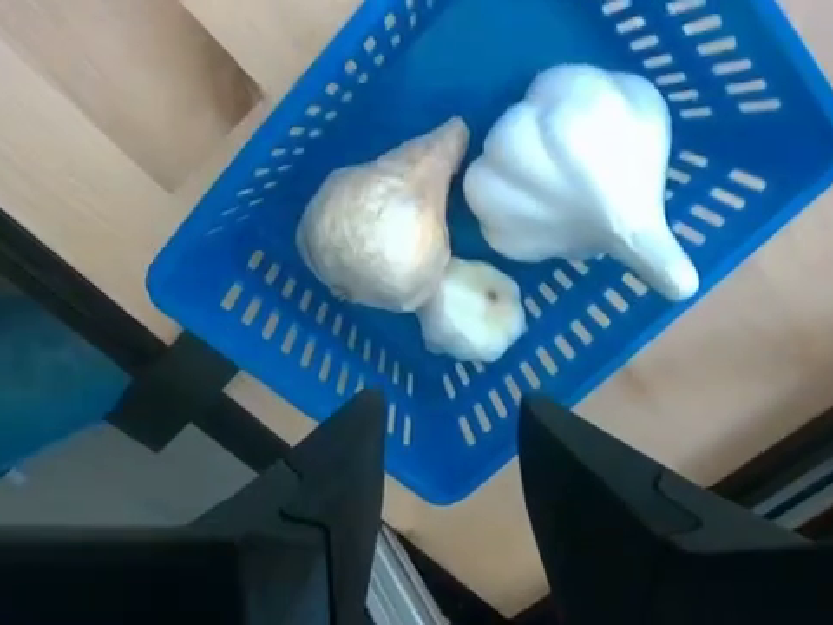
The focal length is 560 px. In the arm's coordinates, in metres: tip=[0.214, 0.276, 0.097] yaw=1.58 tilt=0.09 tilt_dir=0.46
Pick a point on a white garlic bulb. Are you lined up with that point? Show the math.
White garlic bulb: pixel (372, 231)
Spot straight below the gripper: (434, 294)
Offset right in the image ≈ -0.018 m
Offset up in the image ≈ 0.021 m
Image right, in the arm's axes = (cos(yaw), sin(yaw)) = (cos(1.58), sin(1.58)) = (-0.009, 1.000)
Image up, in the arm's axes = (-sin(yaw), cos(yaw)) = (-1.000, -0.009)
Move = offset right × image right + offset up × image up = -0.018 × (-0.009, 1.000) + 0.021 × (-1.000, -0.009) = (-0.021, -0.018) m
Goal = tip + move = (0.214, 0.276) + (-0.021, -0.018) = (0.193, 0.258) m
Distance to move = √((-0.021)² + (-0.018)²) = 0.028 m
Lined up (within 0.02 m)? 0.028 ≥ 0.02, so no
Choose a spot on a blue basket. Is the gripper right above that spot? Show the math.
Blue basket: pixel (426, 61)
Spot straight below the gripper: (434, 294)
Offset right in the image ≈ -0.001 m
Offset up in the image ≈ 0.061 m
Image right, in the arm's axes = (cos(yaw), sin(yaw)) = (cos(1.58), sin(1.58)) = (-0.009, 1.000)
Image up, in the arm's axes = (-sin(yaw), cos(yaw)) = (-1.000, -0.009)
Move = offset right × image right + offset up × image up = -0.001 × (-0.009, 1.000) + 0.061 × (-1.000, -0.009) = (-0.061, -0.002) m
Goal = tip + move = (0.214, 0.276) + (-0.061, -0.002) = (0.153, 0.274) m
Distance to move = √((-0.061)² + (-0.002)²) = 0.061 m
Lined up (within 0.02 m)? 0.061 ≥ 0.02, so no
